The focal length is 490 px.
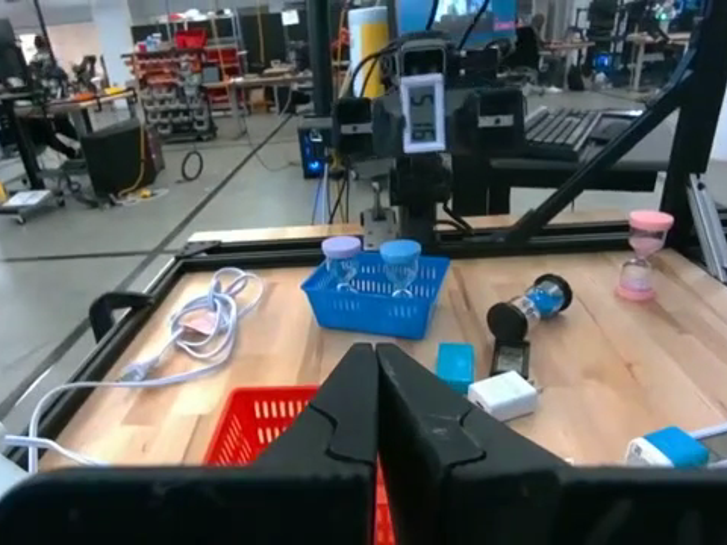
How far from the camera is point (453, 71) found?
0.50m

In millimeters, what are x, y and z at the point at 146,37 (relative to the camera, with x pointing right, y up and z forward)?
(-2104, 2278, 4607)

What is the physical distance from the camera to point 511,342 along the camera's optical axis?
516mm

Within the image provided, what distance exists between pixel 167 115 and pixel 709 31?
16.860ft

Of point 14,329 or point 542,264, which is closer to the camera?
point 542,264

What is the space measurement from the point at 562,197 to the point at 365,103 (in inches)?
13.52

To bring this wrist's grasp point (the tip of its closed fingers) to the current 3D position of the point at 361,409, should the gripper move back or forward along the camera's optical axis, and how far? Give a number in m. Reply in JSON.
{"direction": "back", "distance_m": 0.036}

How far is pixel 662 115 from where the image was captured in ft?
2.15

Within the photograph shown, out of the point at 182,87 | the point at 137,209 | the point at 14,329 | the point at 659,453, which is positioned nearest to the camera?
the point at 659,453

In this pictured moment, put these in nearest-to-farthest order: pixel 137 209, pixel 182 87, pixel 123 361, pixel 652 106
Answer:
1. pixel 123 361
2. pixel 652 106
3. pixel 137 209
4. pixel 182 87

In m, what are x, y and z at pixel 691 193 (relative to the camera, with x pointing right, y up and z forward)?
(0.442, 0.107, 0.687)

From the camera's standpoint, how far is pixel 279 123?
5.61 m

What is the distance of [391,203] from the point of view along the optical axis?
711 mm

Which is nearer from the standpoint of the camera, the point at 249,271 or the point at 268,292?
the point at 268,292

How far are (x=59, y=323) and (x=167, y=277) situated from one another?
197.6 centimetres

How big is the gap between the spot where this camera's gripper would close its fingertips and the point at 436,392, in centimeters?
3.0

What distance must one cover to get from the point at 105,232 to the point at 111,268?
697mm

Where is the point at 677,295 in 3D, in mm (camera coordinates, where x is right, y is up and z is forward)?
(375, -28, 607)

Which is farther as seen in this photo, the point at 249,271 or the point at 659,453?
the point at 249,271

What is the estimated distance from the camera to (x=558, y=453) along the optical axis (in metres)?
0.39

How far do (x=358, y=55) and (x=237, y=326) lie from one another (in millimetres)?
697

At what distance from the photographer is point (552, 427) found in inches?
16.51

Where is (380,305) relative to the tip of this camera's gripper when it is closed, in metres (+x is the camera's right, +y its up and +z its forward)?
(0.015, -0.016, 0.434)

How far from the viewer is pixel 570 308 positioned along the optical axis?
593mm

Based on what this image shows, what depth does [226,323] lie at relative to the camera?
1.892 ft

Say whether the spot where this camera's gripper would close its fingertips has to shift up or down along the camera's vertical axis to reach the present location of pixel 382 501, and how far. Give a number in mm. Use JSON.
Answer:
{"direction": "down", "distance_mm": 125}

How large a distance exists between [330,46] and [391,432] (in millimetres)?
1143
